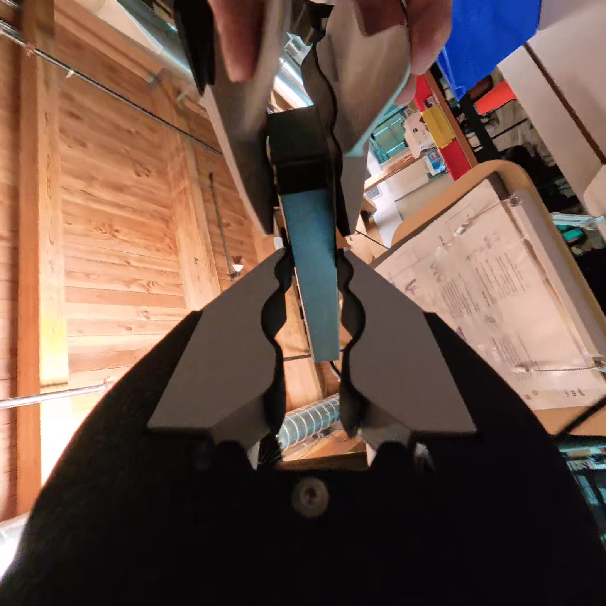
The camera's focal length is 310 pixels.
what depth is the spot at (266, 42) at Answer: 3.8 in.
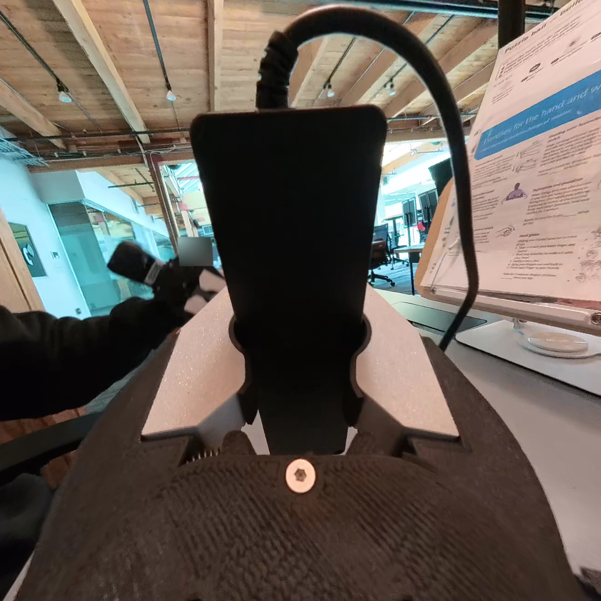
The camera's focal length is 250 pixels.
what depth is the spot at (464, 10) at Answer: 106.1 in.
